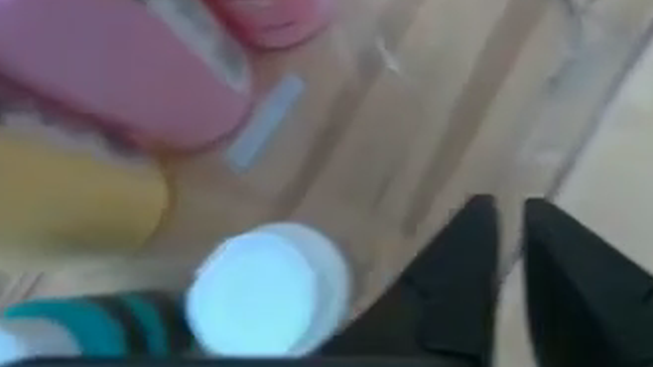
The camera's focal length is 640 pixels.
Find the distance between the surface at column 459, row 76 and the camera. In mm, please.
245 millimetres
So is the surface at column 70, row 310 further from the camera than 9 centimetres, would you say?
Yes
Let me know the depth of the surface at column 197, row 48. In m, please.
0.19 metres
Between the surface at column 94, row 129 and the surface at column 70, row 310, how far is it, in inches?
2 inches
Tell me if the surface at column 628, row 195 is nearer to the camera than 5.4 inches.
No
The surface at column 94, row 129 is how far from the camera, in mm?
203 millimetres
